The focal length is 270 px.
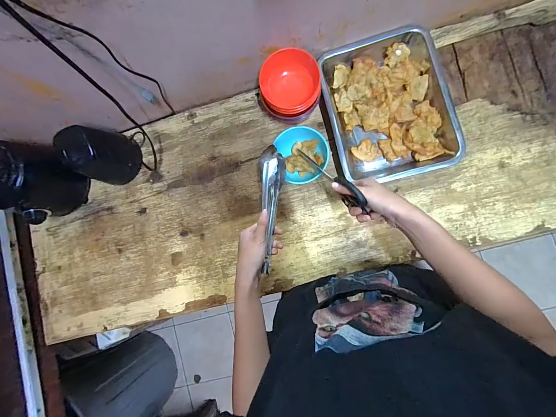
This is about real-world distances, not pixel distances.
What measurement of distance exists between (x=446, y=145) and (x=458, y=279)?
28.5 centimetres

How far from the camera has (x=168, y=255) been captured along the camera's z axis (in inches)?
23.38

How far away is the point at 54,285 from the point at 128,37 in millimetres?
574

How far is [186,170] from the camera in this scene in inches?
23.99

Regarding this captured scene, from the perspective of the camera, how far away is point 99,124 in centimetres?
56.0

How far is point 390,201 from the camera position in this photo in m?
0.382

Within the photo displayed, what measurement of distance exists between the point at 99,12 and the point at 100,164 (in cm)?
29.5

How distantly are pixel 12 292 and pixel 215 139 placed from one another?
57.1cm

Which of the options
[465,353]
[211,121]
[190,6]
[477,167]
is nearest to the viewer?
[465,353]

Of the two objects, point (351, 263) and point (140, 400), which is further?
point (140, 400)

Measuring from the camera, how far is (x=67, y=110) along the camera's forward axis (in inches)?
20.16

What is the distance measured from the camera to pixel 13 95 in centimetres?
47.1

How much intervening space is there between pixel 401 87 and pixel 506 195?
287 millimetres

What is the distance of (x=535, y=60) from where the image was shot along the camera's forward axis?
1.681ft

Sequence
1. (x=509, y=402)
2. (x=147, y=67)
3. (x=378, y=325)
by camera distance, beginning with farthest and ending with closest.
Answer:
(x=147, y=67) > (x=378, y=325) > (x=509, y=402)

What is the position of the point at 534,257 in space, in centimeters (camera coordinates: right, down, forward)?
(108.1, 20.8, 112.6)

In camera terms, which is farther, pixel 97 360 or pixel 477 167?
pixel 97 360

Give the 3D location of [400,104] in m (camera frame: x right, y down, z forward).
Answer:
(0.242, -0.203, 0.526)

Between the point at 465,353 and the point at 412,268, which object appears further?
the point at 412,268

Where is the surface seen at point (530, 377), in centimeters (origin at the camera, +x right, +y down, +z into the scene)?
(18.7, 12.5, 19.8)

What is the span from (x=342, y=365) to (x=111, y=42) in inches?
20.49

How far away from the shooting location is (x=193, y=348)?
4.390 ft

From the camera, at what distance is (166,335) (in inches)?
51.45
